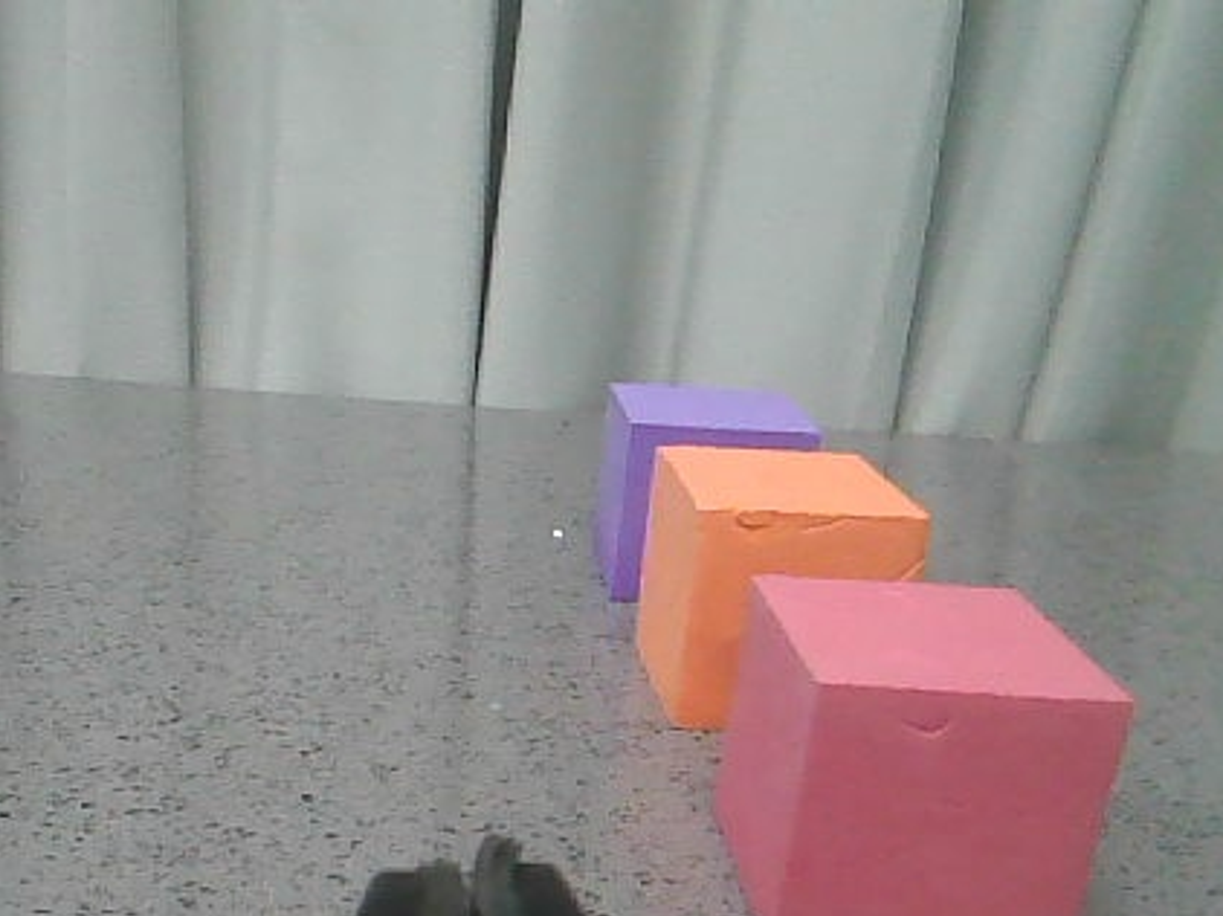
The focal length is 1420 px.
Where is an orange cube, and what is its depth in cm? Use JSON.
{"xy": [734, 514], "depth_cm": 35.8}
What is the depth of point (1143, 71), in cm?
62.5
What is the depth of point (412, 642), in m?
0.424
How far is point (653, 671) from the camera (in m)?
0.405
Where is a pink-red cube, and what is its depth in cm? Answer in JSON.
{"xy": [928, 737], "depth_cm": 26.7}
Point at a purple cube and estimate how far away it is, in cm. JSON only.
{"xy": [650, 413], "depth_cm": 45.8}
